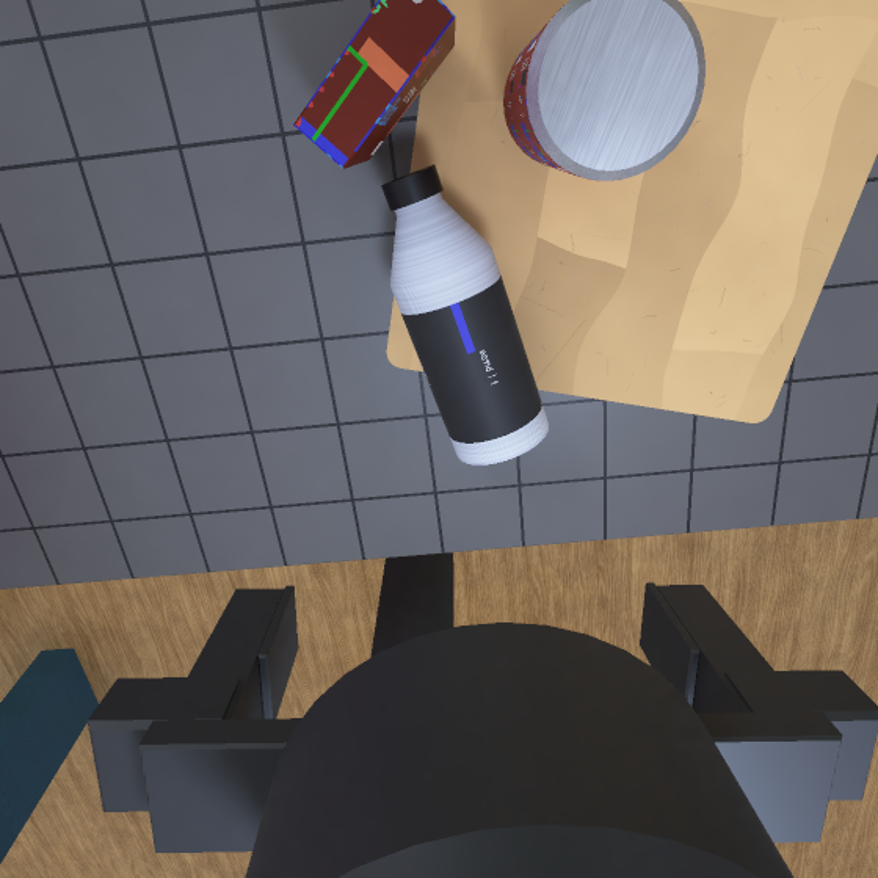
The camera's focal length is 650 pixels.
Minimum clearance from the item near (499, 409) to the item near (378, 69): 1.4 cm
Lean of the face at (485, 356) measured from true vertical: 73°
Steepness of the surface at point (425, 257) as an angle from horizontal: 29°
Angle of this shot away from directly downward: 25°
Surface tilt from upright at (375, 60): 90°
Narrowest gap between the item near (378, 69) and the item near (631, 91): 3.1 cm
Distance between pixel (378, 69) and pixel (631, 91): 9.8 cm
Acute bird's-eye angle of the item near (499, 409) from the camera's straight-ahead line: 22°
